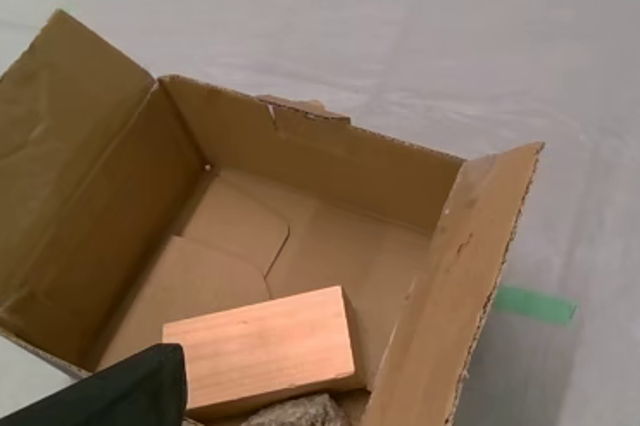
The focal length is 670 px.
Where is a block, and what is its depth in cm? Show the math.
Location: (261, 354)
Edges: (252, 306), (273, 402)
Span in pixels = sqrt((273 - 252)^2 + (402 - 306)^2) = 98 px
True span ≈ 6.3 cm
Depth = focal length * true span / span in pixels = 670 * 6.3 / 98 = 43.1 cm
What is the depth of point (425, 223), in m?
0.478
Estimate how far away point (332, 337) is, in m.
0.420
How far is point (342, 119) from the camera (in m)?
0.419
